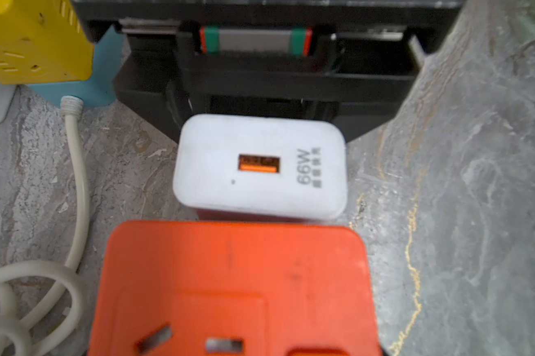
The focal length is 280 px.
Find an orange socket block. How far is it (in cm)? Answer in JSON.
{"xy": [233, 306], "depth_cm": 5.6}
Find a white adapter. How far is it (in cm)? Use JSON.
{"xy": [255, 165], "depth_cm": 7.5}
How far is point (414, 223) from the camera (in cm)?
15.7
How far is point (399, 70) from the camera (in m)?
0.077
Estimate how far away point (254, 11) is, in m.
0.069
